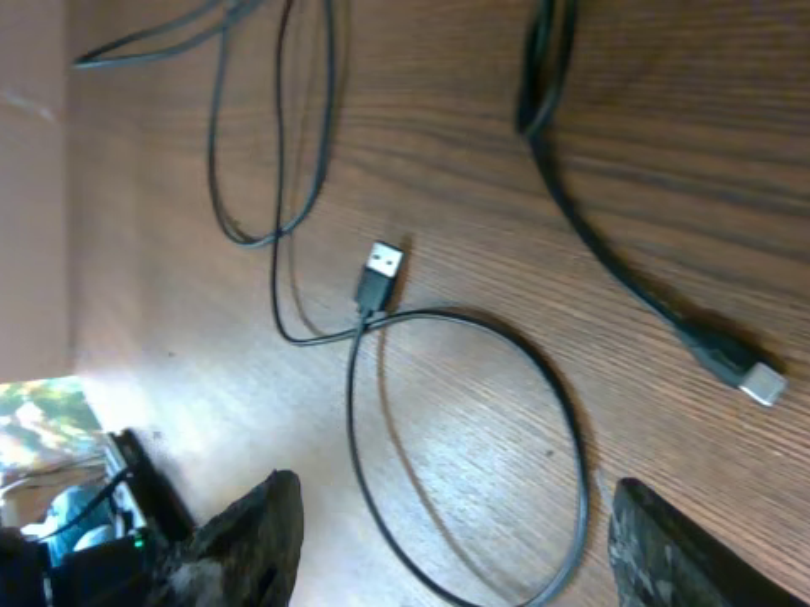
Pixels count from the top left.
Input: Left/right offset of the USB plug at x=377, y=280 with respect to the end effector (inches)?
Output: 1.5 left
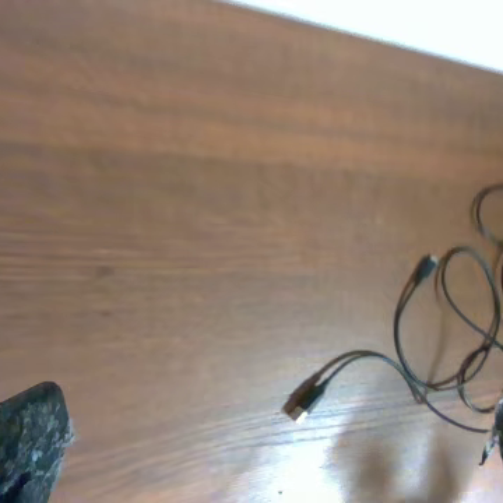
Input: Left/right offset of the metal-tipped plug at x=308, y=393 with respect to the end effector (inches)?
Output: 0.5 right
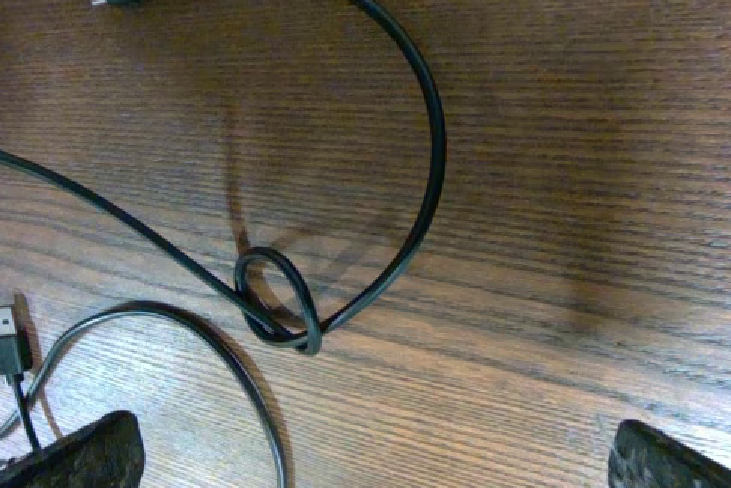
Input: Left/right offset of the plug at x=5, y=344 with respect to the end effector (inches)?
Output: 6.4 left
